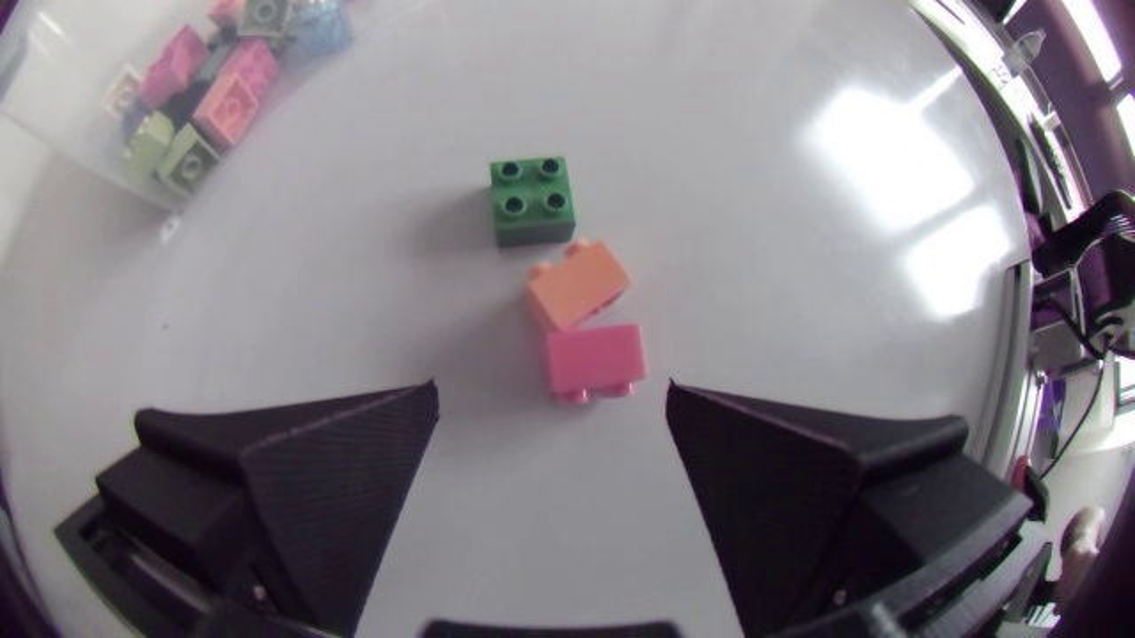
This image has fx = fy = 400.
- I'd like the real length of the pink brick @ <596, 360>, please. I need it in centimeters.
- That's around 3.1cm.
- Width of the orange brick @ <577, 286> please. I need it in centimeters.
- Around 2.0cm across.
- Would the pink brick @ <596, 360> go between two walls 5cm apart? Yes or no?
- yes
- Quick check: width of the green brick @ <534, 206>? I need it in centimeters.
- It's about 3.0cm across.
